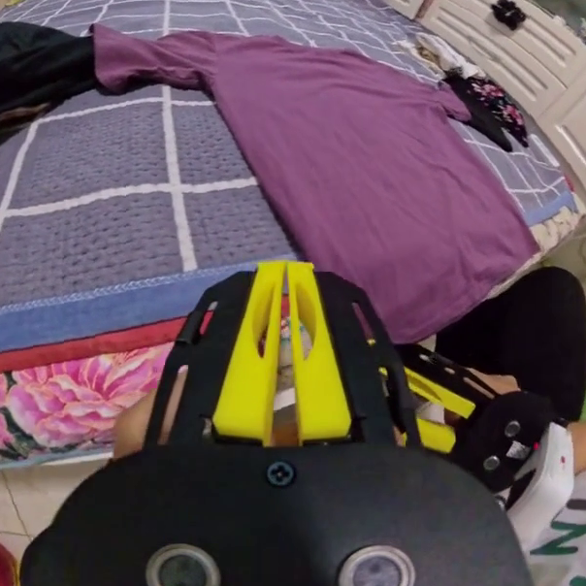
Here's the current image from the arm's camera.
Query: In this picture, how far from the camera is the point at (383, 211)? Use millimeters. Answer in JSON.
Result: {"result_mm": 325}
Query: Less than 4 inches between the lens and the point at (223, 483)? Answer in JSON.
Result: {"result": true}
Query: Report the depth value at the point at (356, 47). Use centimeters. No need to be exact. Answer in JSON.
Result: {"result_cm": 62}
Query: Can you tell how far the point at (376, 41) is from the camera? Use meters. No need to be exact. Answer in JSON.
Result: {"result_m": 0.72}
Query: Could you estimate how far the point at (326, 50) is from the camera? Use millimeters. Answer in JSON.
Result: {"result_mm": 503}
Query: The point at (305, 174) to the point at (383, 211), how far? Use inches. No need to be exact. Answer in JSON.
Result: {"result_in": 4}
